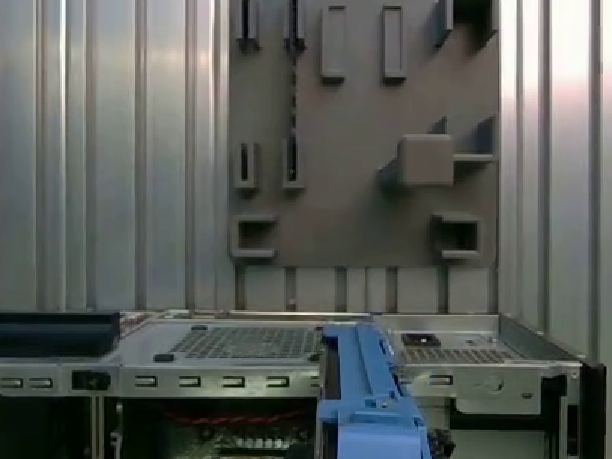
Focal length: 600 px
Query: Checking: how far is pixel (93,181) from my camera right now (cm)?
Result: 47.3 cm
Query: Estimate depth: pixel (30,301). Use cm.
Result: 47.7 cm
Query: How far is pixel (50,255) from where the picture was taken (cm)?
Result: 47.6 cm
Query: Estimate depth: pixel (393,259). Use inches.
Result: 18.1 in
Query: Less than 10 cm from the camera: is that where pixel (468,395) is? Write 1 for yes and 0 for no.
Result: 0
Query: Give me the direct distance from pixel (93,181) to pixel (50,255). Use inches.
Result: 2.7 in
